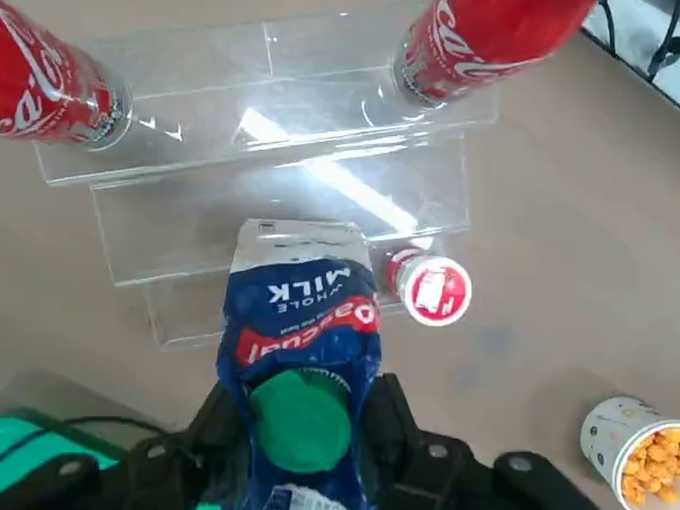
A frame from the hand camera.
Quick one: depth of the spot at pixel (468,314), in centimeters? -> about 47.5cm
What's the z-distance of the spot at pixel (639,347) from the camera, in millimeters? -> about 507mm
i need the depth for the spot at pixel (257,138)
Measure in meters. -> about 0.273m
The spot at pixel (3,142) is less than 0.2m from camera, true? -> no
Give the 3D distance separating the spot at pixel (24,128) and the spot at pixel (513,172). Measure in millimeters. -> about 416mm
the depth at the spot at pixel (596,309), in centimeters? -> about 49.2cm
